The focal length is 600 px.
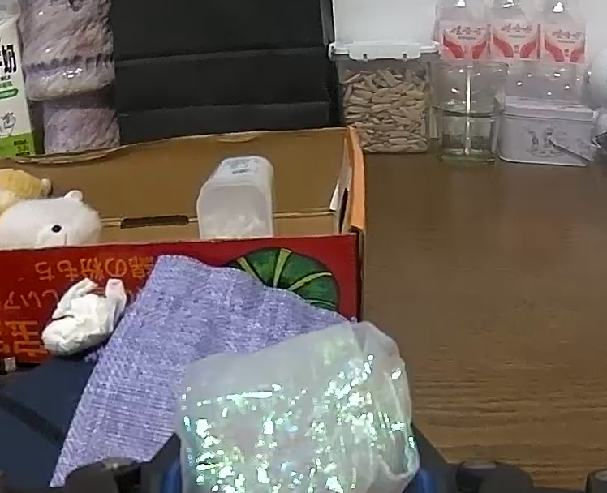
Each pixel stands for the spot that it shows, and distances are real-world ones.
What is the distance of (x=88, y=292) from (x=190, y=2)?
1.657ft

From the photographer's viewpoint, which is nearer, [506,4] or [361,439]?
[361,439]

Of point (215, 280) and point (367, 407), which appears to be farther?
point (215, 280)

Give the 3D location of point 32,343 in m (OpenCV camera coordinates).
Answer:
(-0.136, 0.047, 0.279)

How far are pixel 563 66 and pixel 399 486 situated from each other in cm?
68.3

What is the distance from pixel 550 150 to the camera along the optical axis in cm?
62.1

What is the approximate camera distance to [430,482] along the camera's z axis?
0.324 ft

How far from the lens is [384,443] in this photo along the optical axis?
11.3cm

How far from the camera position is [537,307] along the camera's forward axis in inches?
13.01

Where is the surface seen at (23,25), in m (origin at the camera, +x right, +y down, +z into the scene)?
(-0.355, -0.289, 0.678)

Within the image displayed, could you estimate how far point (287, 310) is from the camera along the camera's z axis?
243 mm

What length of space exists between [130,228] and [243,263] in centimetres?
26.6

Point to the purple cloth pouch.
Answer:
(216, 341)

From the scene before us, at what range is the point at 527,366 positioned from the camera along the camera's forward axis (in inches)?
10.91

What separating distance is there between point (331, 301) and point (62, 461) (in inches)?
5.18

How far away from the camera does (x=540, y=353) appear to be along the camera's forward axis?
0.29 m

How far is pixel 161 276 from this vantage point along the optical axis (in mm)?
239

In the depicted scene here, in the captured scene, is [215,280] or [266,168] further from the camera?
[266,168]
